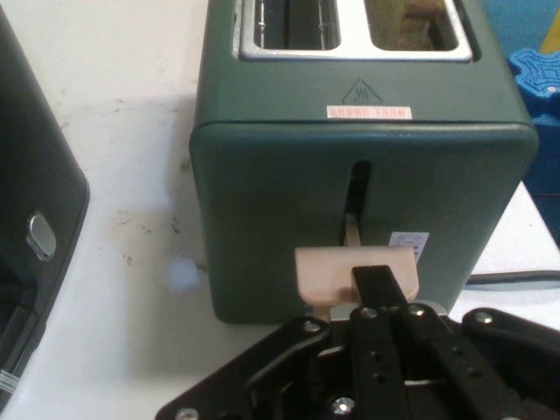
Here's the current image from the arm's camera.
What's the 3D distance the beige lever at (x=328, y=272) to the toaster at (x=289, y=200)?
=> 3.2 cm
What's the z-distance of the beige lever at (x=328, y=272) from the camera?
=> 20.0 cm
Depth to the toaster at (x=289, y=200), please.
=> 20.9 cm
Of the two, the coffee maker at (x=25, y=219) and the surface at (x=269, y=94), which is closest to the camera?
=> The surface at (x=269, y=94)
